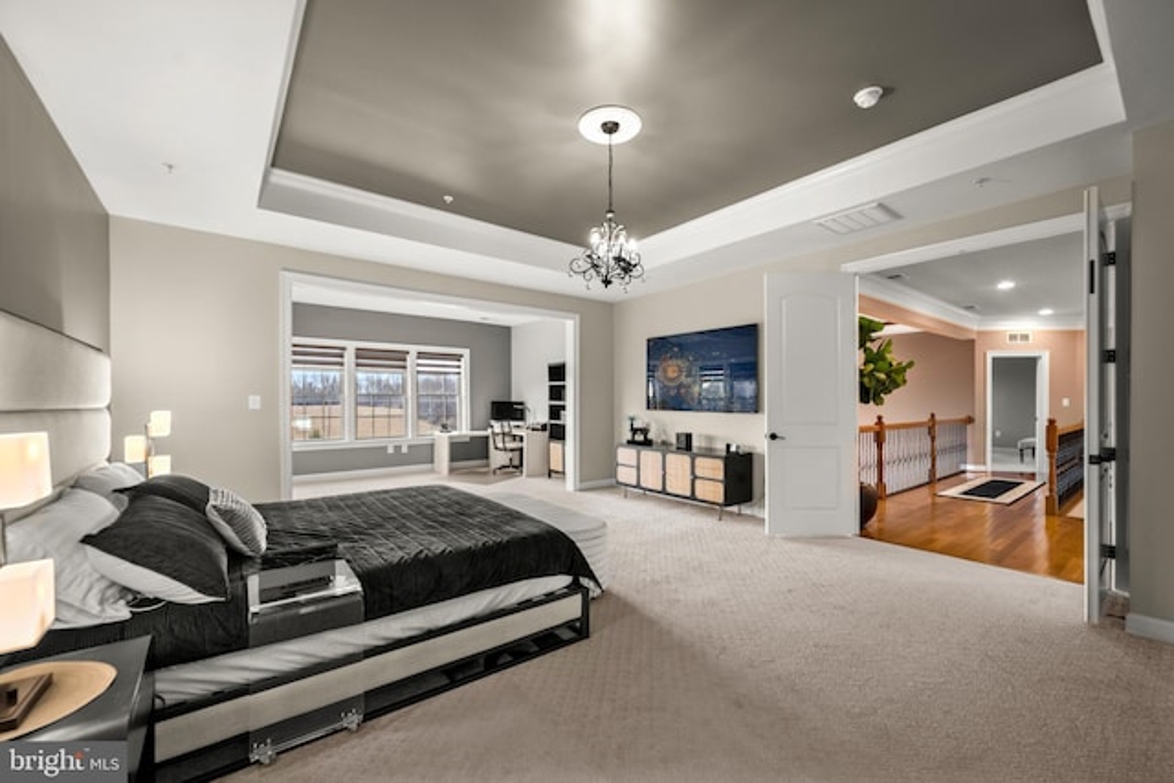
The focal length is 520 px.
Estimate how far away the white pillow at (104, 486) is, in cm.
270.9
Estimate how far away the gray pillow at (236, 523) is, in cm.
240.8
